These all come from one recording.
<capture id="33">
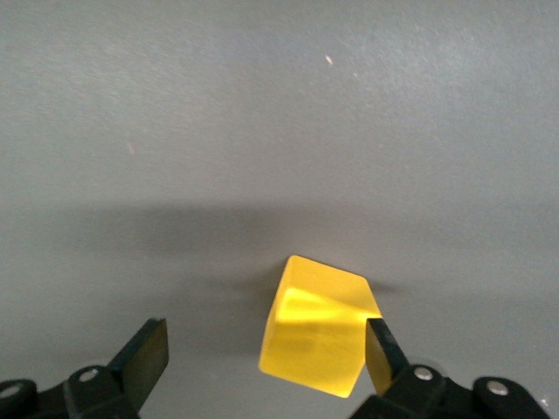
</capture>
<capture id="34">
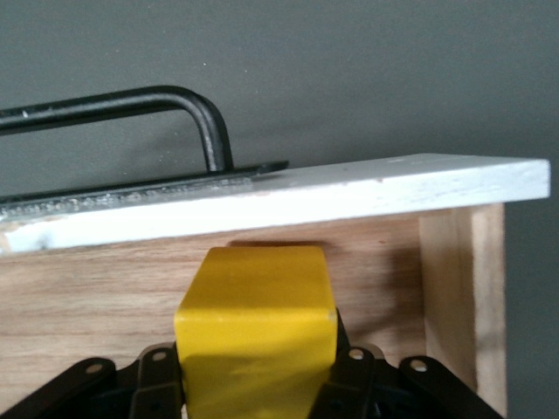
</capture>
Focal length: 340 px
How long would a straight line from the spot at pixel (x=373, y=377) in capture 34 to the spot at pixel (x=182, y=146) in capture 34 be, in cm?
20.7

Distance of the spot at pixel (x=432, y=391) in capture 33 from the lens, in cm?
9.5

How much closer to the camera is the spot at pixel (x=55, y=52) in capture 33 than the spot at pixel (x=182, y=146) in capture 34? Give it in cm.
5.9

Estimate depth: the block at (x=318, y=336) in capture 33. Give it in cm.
16.3

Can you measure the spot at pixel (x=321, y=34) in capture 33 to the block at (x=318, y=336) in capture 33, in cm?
16.0

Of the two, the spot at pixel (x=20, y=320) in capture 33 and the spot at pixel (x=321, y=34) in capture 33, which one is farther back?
spot at pixel (x=20, y=320) in capture 33

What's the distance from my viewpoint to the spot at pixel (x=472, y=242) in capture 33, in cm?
20.3

